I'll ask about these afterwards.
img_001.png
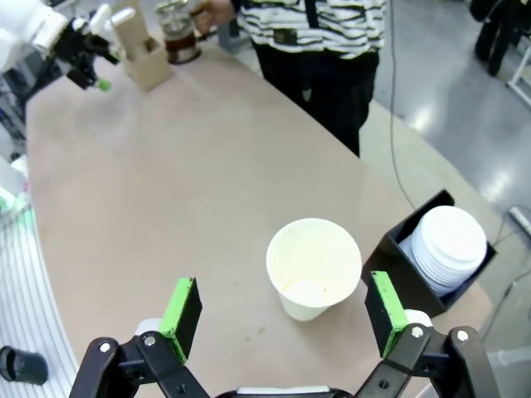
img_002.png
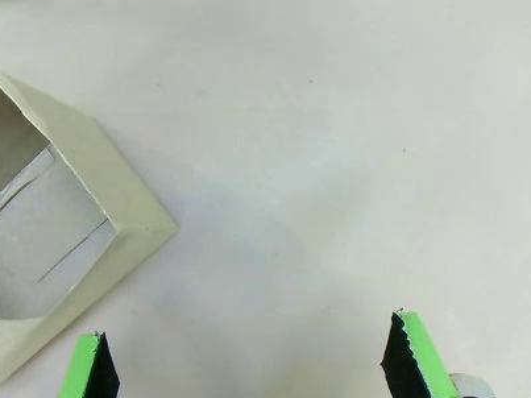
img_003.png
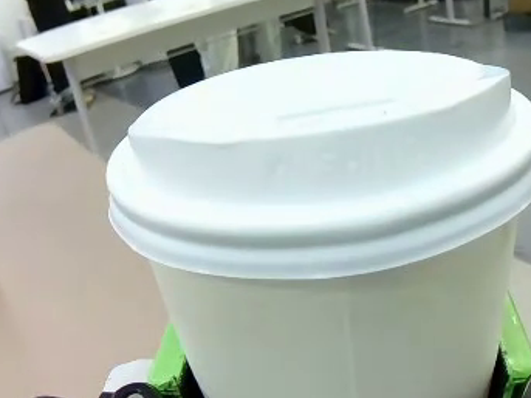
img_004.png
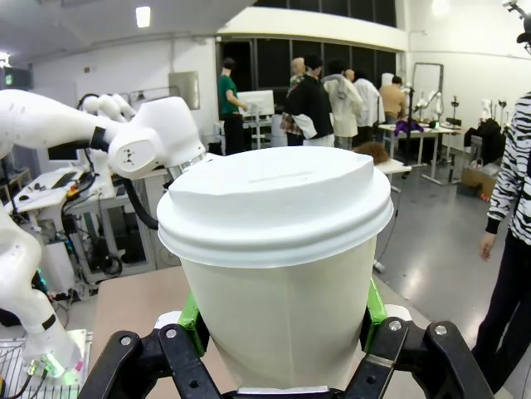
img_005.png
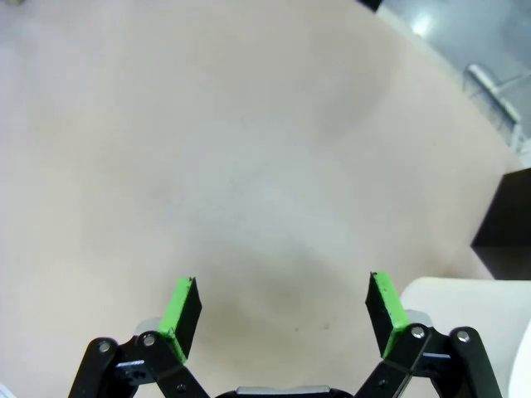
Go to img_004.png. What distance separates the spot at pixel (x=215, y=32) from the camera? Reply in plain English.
The distance from the camera to the spot at pixel (x=215, y=32) is 5497 millimetres.

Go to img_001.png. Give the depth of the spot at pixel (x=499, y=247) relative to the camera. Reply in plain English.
Relative to the camera, the spot at pixel (x=499, y=247) sits at a depth of 1261 millimetres.

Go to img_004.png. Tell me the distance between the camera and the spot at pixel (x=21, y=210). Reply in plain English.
Along the camera's viewing axis, the spot at pixel (x=21, y=210) is 1643 millimetres out.

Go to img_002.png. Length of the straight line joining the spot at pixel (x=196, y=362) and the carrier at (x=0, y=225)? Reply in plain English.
Straight-line distance, the spot at pixel (x=196, y=362) to the carrier at (x=0, y=225): 137 millimetres.

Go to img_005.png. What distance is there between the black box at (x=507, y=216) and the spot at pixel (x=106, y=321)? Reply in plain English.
The distance from the black box at (x=507, y=216) to the spot at pixel (x=106, y=321) is 399 millimetres.

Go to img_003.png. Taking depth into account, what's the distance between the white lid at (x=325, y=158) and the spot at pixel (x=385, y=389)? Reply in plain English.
A string stretched from the white lid at (x=325, y=158) to the spot at pixel (x=385, y=389) would measure 43 millimetres.

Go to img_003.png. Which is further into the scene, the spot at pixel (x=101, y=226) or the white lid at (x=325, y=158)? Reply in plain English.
Of the spot at pixel (x=101, y=226) and the white lid at (x=325, y=158), the more distant from the viewpoint is the spot at pixel (x=101, y=226).

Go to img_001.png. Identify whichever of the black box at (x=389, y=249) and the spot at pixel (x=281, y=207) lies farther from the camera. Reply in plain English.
Of the two, the black box at (x=389, y=249) and the spot at pixel (x=281, y=207), the farther is the spot at pixel (x=281, y=207).

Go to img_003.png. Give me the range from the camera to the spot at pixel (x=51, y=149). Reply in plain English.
From where the picture was taken, the spot at pixel (x=51, y=149) is about 673 millimetres away.

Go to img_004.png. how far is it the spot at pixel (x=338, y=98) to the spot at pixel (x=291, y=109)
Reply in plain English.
Between the spot at pixel (x=338, y=98) and the spot at pixel (x=291, y=109), the distance is 658 millimetres.

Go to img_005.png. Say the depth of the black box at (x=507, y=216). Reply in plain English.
Seen from the camera, the black box at (x=507, y=216) lies at a depth of 240 millimetres.

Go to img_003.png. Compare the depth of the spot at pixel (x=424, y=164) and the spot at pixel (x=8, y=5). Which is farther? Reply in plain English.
Comparing the spot at pixel (x=424, y=164) with the spot at pixel (x=8, y=5), the object at greater depth is the spot at pixel (x=8, y=5).

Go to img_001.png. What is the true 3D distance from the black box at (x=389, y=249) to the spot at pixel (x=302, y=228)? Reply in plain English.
The spot at pixel (x=302, y=228) lies at a distance from the black box at (x=389, y=249) of about 102 millimetres.

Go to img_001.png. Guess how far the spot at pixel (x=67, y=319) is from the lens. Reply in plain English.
From where the picture was taken, the spot at pixel (x=67, y=319) is about 407 millimetres away.

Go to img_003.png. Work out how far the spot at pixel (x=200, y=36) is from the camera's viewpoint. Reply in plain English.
The distance from the camera to the spot at pixel (x=200, y=36) comes out to 1626 millimetres.

